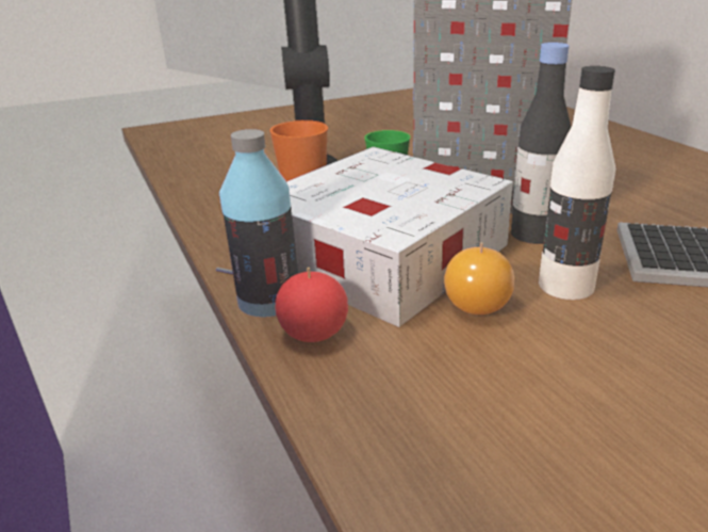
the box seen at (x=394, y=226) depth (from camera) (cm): 60.6
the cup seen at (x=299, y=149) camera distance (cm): 80.8
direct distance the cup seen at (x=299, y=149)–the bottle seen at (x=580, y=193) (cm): 38.3
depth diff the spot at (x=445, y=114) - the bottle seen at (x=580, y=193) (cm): 21.2
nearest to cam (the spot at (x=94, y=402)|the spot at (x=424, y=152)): spot at (x=424, y=152)
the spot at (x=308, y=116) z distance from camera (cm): 88.3
